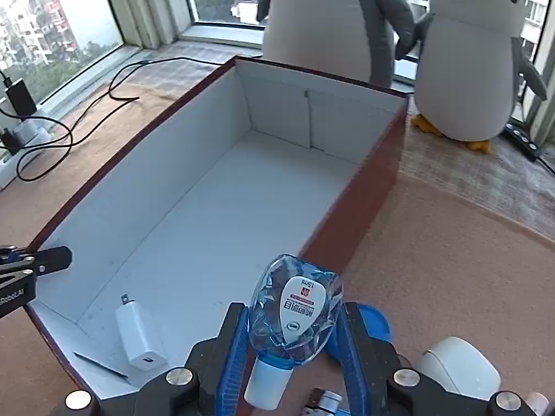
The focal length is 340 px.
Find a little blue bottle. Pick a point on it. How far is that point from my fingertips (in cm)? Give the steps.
Where the fingertips would meet: pixel (295, 318), depth ~ 12.9 cm
Little blue bottle: pixel (297, 298), depth ~ 11.0 cm
Ahead = object depth - fingertip depth = 11.0 - 12.9 = -1.9 cm
Right of the fingertips ~ 0.1 cm
Down from the fingertips ~ -1.2 cm
Total distance = sqrt(ahead**2 + right**2 + down**2) = sqrt((-1.9)**2 + 0.1**2 + (-1.2)**2) = 2.2 cm
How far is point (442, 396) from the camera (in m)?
0.066
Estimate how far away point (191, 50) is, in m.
0.588
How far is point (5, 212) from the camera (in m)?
0.384
